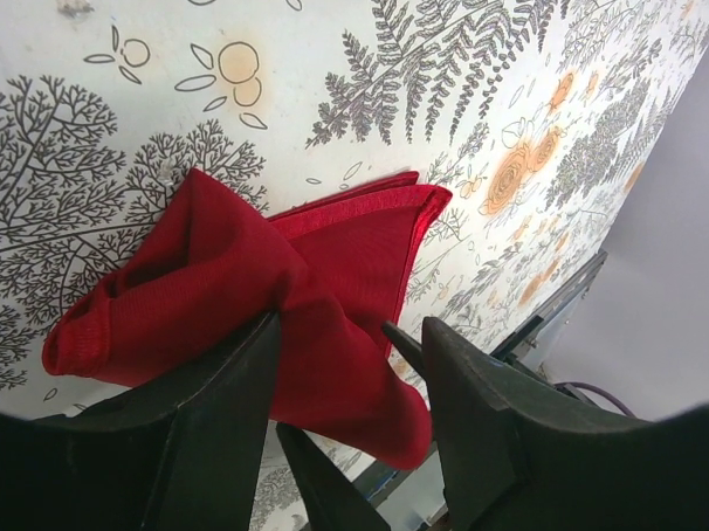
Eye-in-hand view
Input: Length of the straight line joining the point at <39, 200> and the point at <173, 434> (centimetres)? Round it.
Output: Approx. 6 centimeters
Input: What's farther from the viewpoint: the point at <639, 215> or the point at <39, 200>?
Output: The point at <639, 215>
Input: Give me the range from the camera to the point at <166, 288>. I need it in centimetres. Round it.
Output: Approx. 11 centimeters
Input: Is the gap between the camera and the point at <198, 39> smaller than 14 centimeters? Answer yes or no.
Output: Yes
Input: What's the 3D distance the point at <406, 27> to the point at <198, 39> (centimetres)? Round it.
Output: Approx. 7 centimeters
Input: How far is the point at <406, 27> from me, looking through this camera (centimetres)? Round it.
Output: Approx. 14 centimeters
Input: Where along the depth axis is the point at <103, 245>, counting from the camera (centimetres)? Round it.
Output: Approx. 11 centimeters
